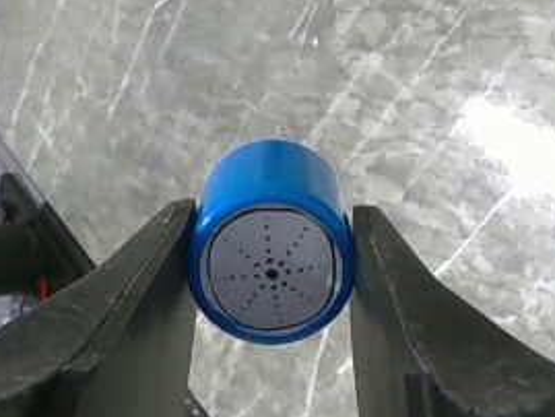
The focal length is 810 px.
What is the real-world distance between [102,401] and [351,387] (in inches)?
0.54

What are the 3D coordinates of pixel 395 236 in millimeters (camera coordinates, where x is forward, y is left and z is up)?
(126, -18, -4)

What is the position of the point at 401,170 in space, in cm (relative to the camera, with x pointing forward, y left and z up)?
(38.7, -5.9, 1.9)

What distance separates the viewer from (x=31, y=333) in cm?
8.8

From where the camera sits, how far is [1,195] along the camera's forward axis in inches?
31.27

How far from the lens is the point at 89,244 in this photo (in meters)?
0.666

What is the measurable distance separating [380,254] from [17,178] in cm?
70.9

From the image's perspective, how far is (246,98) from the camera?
48.1 centimetres

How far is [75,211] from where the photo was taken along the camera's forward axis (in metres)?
0.681

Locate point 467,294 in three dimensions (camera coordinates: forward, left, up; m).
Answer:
(0.362, -0.084, -0.037)

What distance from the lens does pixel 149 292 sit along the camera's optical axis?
9.9 centimetres

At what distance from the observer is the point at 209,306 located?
9.6 centimetres

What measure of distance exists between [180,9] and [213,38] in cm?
4.5

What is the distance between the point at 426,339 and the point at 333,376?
52 mm

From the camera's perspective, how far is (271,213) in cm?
12.6

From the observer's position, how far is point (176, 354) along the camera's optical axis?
0.271ft

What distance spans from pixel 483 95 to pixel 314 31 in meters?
0.118
